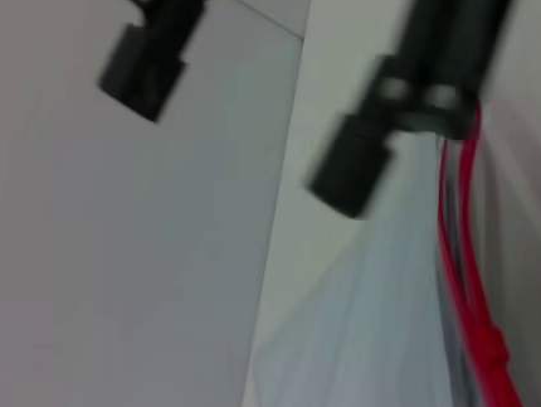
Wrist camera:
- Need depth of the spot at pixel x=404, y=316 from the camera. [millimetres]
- approximately 338 millimetres
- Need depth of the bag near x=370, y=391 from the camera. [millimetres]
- approximately 337 millimetres
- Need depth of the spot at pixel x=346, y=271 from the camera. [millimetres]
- approximately 400 millimetres
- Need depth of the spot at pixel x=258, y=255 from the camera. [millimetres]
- approximately 481 millimetres
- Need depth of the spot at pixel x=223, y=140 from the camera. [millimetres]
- approximately 490 millimetres
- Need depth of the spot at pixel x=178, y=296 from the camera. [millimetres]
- approximately 433 millimetres
